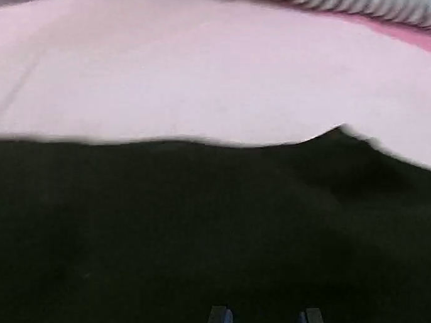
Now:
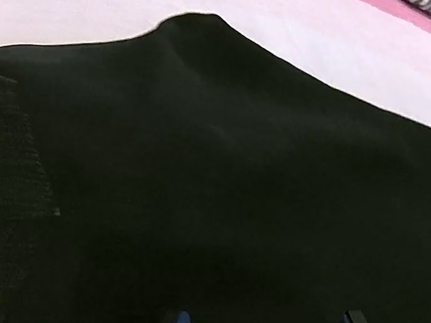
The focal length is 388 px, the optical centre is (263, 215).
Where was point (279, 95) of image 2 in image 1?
[424, 189]
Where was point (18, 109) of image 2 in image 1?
[209, 225]
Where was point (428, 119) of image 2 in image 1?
out of view
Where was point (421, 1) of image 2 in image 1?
out of view
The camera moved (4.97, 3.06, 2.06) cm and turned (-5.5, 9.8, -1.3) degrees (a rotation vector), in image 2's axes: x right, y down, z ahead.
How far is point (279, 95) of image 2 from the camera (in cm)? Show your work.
Match in image 1: (424, 189)
Lens distortion: too large to triangulate
Estimated depth ≈ 20.7 cm
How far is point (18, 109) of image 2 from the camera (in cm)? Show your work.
Match in image 1: (209, 225)
Lens distortion: too large to triangulate
Estimated depth ≈ 12.7 cm
